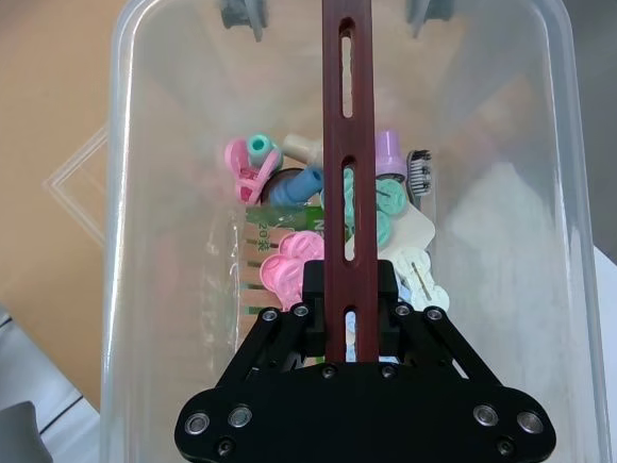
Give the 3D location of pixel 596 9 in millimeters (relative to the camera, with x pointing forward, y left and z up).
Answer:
(1097, -778, 602)

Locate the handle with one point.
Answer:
(348,102)

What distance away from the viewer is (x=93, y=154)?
1.698 ft

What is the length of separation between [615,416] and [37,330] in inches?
24.64

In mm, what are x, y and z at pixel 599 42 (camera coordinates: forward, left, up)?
(1102, -791, 515)

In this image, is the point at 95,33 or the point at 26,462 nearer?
the point at 26,462

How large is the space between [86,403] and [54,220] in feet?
0.976

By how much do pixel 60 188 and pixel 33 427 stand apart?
11.33 inches

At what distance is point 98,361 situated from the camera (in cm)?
49.8

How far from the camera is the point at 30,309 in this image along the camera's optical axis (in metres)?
0.502

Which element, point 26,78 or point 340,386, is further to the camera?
point 26,78

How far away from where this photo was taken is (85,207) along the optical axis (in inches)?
20.19

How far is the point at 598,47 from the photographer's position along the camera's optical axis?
3.622 feet

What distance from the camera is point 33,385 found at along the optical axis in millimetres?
620

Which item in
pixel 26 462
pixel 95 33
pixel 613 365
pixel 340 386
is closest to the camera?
pixel 340 386

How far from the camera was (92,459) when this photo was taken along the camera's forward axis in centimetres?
68.4

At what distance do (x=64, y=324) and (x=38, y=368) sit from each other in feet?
0.635

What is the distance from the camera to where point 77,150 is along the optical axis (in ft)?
1.705
